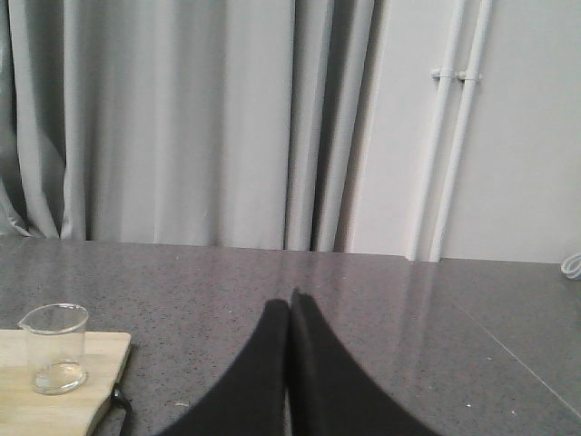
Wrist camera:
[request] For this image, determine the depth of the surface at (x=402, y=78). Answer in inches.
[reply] 31 in.
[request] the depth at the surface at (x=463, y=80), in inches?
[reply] 31 in.
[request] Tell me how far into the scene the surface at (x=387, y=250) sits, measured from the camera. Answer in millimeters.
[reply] 869 mm.
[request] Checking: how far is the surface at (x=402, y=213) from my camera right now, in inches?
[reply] 33 in.
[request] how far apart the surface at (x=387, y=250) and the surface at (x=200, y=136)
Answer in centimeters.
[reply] 41 cm.
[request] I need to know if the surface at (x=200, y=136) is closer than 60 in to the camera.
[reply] Yes.
